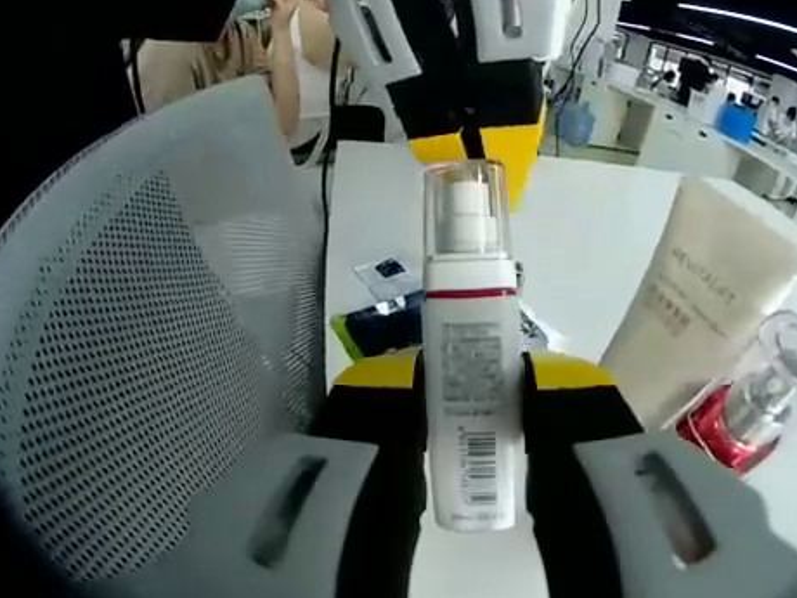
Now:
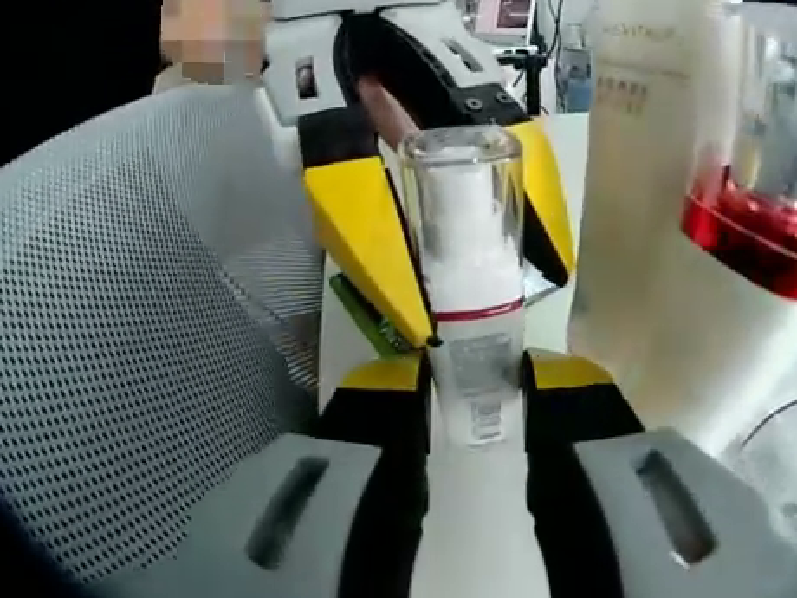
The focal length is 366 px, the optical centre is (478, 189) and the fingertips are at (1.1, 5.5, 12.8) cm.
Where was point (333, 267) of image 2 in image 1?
[335, 298]
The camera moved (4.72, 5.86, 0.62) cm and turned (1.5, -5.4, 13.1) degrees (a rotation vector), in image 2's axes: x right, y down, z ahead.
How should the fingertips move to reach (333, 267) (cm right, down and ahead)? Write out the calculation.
In image 1: (335, 298)
Lens distortion: too large to triangulate
Estimated depth ≈ 26.3 cm
Right of the camera ≈ -11.2 cm
Down from the camera ≈ 6.0 cm
From the fingertips = (right, down, depth) − fingertips = (-11.2, 6.0, 26.3) − (1.1, 5.5, 12.8) = (-12.3, 0.5, 13.5) cm
Between the fingers? no
